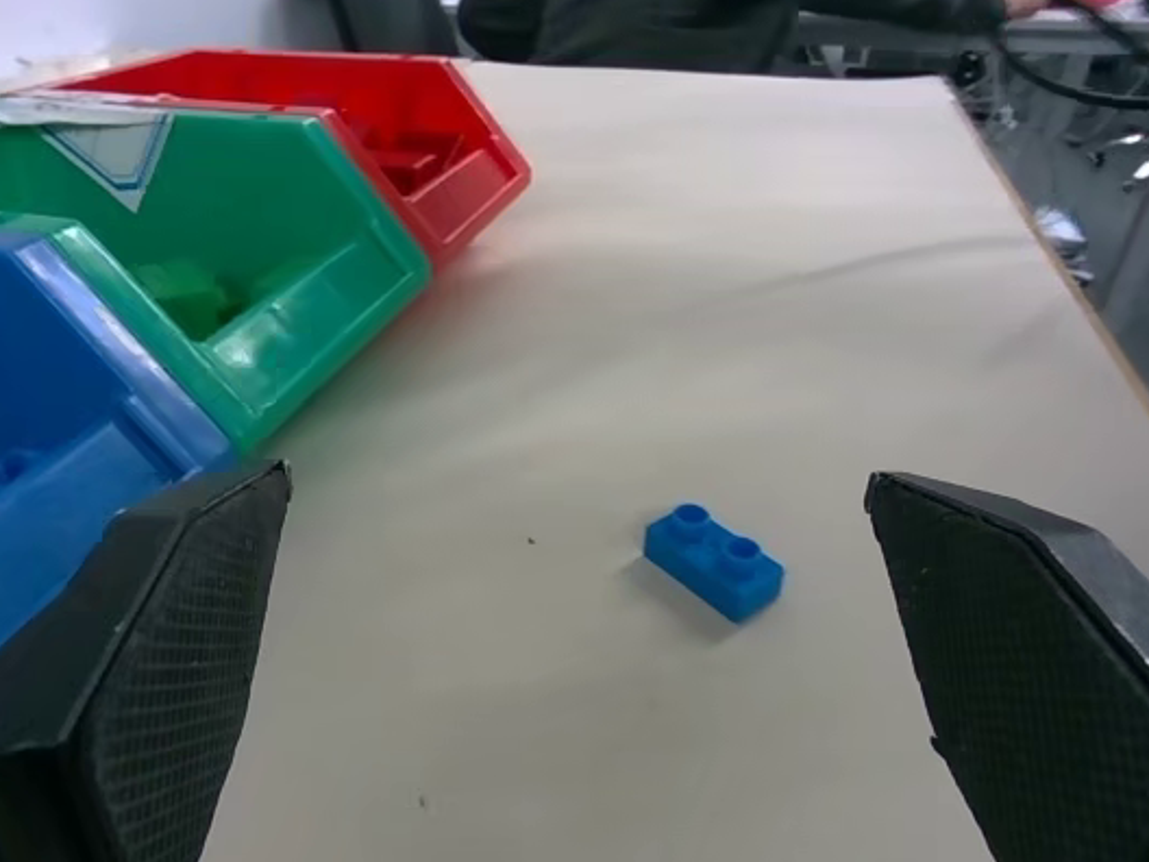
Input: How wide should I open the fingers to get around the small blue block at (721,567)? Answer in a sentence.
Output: A grasp on the small blue block at (721,567) requires a jaw opening of about 1.6 cm.
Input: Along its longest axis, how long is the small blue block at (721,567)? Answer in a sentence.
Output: The maximum extent of the small blue block at (721,567) is roughly 3.1 cm.
